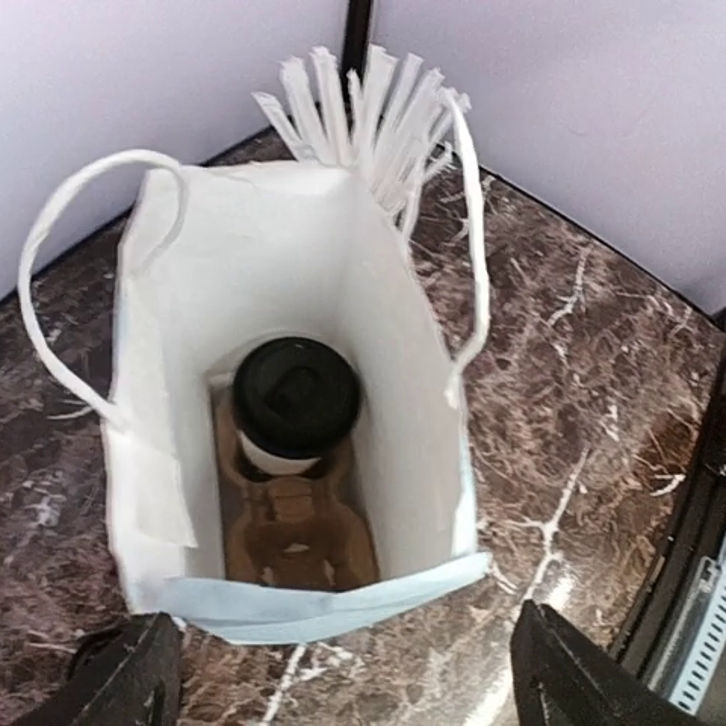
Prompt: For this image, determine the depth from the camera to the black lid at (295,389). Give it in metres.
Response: 0.350 m.

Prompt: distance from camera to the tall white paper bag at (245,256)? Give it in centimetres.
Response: 30.6 cm.

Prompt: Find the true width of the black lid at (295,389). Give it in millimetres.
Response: 85 mm.

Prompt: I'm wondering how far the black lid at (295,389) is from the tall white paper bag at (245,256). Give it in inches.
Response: 3.8 in.

